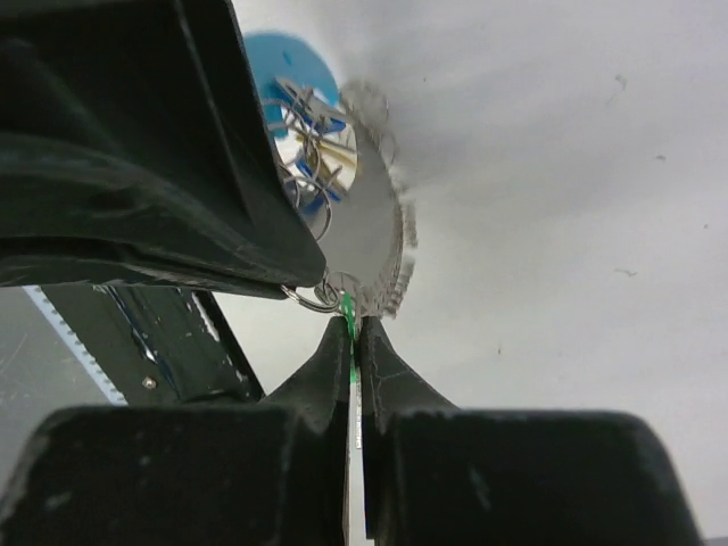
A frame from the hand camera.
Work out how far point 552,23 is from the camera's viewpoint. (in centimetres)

about 25.0 centimetres

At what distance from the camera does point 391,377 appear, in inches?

about 3.6 inches

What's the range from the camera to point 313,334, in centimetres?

about 36.0 centimetres

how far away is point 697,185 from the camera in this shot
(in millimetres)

about 292 millimetres

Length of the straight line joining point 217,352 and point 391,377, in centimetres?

about 30.8 centimetres

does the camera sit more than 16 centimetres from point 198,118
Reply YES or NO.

NO

